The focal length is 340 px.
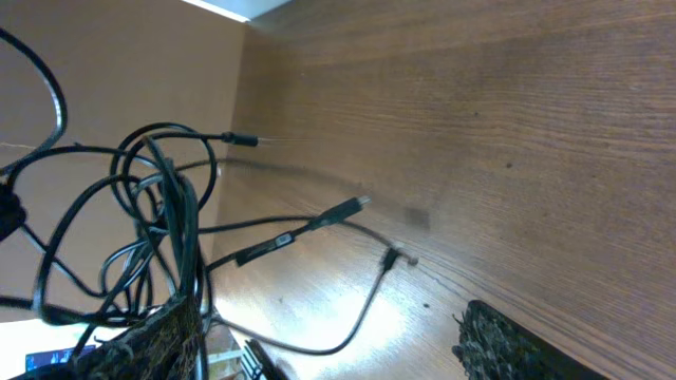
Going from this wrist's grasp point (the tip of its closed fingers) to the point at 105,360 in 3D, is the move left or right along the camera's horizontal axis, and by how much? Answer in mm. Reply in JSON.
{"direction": "left", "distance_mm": 40}

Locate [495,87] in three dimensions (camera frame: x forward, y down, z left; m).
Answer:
(0.349, -0.105, -0.165)

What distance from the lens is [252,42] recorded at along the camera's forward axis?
0.91m

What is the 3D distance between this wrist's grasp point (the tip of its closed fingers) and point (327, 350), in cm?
49.7

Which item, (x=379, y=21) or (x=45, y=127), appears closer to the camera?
(x=379, y=21)

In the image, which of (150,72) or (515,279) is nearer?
(515,279)

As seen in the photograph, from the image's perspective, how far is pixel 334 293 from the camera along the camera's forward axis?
1.767 feet

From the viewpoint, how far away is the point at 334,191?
1.835ft

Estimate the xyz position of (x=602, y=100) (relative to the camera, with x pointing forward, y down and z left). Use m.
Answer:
(0.274, -0.071, -0.216)

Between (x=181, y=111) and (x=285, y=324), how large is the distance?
24.55 inches

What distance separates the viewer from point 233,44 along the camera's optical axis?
0.95 m

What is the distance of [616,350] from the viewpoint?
0.26m

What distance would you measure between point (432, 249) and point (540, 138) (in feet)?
0.53

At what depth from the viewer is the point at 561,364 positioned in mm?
61

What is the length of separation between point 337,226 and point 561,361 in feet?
1.60

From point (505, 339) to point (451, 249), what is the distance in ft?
1.05

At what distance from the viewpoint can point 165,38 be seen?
86.3 cm

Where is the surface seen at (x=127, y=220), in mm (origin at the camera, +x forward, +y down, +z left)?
(899, 82, 548)

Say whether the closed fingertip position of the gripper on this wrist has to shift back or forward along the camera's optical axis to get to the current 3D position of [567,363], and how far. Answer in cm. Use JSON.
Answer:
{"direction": "back", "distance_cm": 3.3}

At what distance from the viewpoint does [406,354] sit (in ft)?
1.36

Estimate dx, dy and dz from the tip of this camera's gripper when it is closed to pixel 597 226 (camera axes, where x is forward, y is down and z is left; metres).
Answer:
(0.176, -0.005, -0.210)

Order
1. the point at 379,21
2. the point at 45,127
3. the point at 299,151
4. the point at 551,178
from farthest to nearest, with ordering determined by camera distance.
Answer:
the point at 45,127 → the point at 299,151 → the point at 379,21 → the point at 551,178

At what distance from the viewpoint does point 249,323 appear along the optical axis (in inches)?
30.78

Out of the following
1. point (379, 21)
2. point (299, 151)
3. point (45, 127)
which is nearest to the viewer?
point (379, 21)

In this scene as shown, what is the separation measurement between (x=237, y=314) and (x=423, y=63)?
72.1 cm

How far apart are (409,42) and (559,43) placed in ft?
0.63

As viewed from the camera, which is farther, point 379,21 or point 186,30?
point 186,30
